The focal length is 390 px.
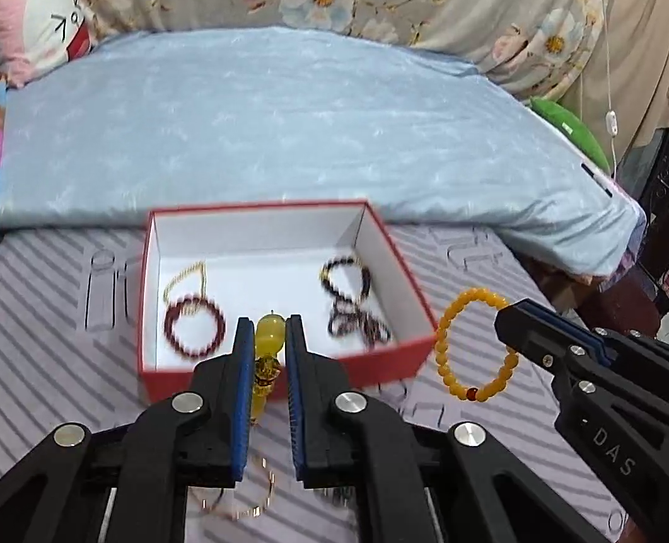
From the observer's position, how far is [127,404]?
26.5 centimetres

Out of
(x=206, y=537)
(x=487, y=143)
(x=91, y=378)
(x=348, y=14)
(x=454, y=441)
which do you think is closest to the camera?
(x=454, y=441)

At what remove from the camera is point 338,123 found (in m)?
0.626

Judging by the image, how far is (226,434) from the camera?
0.070m

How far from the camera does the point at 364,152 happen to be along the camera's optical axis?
1.852 ft

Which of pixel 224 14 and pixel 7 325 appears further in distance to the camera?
pixel 224 14

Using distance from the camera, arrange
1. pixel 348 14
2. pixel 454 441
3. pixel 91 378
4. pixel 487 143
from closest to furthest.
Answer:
pixel 454 441 → pixel 91 378 → pixel 487 143 → pixel 348 14

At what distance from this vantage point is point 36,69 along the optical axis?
1.895ft

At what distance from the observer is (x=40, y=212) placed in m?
0.347

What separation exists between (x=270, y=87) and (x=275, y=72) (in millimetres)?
112

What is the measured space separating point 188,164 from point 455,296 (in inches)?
14.31

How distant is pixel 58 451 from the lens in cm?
5.0

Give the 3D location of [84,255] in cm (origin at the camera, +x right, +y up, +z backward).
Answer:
(-26.9, 1.2, -35.8)

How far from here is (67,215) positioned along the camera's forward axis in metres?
0.360

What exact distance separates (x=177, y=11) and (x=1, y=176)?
2.551 ft

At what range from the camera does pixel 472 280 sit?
450mm

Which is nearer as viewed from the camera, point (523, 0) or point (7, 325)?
point (7, 325)

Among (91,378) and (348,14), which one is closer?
(91,378)

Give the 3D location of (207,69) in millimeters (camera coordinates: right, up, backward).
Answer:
(-266, 437, -725)

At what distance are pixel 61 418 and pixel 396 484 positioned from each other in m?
0.298

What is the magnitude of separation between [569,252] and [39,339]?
744 millimetres

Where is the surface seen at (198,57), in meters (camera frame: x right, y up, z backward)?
(-0.315, 0.515, -0.786)

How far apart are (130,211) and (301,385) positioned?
0.378 meters
